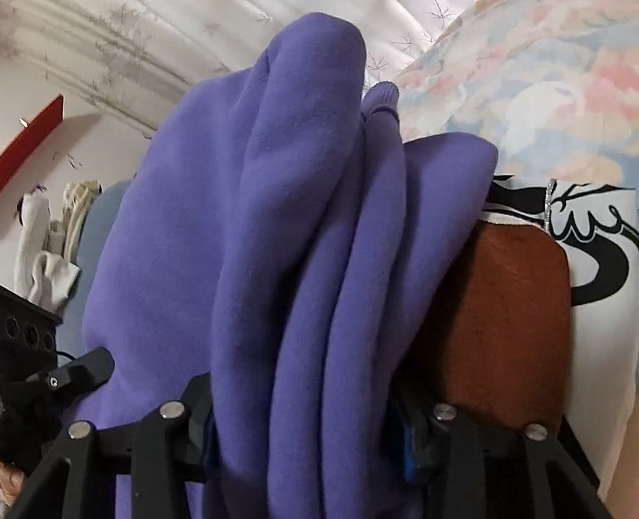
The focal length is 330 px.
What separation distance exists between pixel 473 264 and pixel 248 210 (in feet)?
0.272

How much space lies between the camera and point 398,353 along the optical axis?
0.089 m

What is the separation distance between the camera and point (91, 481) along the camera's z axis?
1.84 inches

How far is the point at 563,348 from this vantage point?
83 mm

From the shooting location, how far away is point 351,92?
105 mm

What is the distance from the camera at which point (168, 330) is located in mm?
110

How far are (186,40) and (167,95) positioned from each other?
0.319m

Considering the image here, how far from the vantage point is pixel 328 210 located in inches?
3.82

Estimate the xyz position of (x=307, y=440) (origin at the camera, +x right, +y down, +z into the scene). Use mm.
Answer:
(-3, 43, 69)

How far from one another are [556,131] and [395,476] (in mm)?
347

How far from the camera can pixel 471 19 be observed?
54.2 cm

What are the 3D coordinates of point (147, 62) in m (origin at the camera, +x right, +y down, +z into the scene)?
(-0.605, -0.709, 0.881)

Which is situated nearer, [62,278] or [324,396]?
[324,396]

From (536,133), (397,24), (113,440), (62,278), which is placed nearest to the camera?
(113,440)

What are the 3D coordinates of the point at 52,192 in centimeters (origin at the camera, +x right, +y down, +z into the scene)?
(-114.4, -29.8, 102.6)

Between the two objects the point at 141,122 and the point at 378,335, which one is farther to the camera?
the point at 141,122

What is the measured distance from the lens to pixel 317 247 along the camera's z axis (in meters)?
0.091

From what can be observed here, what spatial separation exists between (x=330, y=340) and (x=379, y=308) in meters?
0.017

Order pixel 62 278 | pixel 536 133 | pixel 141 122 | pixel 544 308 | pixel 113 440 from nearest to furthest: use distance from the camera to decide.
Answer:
1. pixel 113 440
2. pixel 544 308
3. pixel 536 133
4. pixel 62 278
5. pixel 141 122

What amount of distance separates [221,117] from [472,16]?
0.765 meters

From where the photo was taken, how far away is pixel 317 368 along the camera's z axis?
0.077 metres

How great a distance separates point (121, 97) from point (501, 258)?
4.864 ft

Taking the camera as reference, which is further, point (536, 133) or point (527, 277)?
point (536, 133)
